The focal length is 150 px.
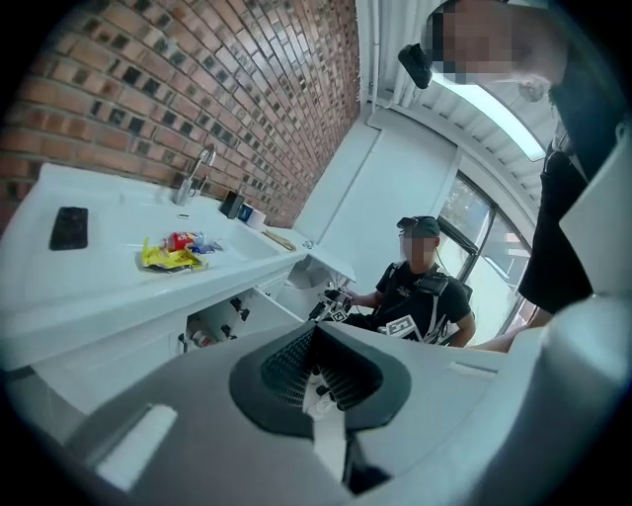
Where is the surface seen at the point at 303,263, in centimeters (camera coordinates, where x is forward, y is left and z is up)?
(165.0, 13.0, -14.1)

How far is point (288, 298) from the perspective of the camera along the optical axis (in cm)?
122.1

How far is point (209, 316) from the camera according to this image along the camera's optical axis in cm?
61.9

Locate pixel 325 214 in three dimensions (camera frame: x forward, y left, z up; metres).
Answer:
(1.702, -0.117, 0.418)

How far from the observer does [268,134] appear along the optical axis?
0.699 meters

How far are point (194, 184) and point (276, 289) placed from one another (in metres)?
0.665

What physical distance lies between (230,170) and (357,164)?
4.747 feet

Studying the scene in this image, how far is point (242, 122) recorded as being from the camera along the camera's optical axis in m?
0.520

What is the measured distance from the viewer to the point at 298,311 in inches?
49.67

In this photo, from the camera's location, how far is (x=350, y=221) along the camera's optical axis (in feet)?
5.380

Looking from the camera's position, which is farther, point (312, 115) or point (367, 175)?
point (367, 175)

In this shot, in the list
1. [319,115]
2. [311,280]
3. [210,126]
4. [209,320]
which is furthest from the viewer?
[311,280]

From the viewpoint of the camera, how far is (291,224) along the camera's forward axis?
1769 millimetres

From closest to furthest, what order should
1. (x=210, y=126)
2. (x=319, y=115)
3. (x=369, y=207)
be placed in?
(x=210, y=126), (x=319, y=115), (x=369, y=207)

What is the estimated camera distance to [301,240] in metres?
1.428

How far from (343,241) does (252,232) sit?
1144 mm

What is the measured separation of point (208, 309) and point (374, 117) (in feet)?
8.342

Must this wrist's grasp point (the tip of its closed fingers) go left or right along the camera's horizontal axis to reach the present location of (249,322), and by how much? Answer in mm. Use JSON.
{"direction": "left", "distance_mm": 283}

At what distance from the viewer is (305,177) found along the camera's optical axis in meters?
1.387

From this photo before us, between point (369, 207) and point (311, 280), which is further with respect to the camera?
point (369, 207)

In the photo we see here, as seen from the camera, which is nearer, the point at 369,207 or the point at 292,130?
the point at 292,130

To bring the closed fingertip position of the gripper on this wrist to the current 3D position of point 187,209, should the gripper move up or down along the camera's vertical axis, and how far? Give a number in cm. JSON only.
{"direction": "up", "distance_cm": 22.1}

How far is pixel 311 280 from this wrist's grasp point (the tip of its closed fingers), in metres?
1.325

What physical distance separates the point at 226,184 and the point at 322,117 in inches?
37.58

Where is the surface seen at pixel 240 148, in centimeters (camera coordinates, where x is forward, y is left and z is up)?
(61.2, 37.3, 50.9)

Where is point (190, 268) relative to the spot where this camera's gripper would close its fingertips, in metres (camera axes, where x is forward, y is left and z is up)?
(0.297, 0.422, -0.005)

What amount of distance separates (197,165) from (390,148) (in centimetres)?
192.6
